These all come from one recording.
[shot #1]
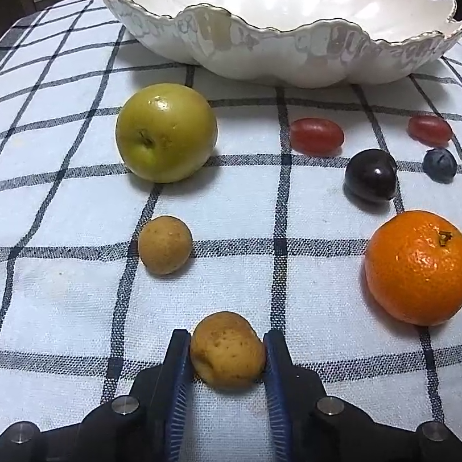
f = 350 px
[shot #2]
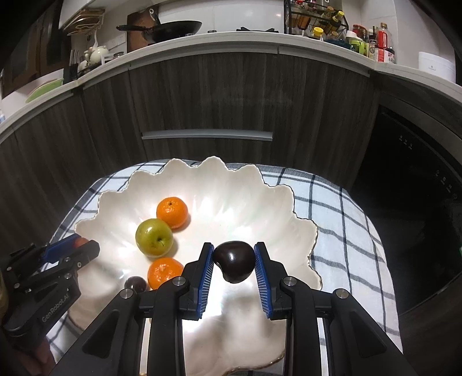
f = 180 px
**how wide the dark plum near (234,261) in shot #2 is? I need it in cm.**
2.5 cm

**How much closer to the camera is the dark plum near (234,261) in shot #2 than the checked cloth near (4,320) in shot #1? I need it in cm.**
2.6 cm

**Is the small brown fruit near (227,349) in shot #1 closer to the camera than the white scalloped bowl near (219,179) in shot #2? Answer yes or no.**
Yes

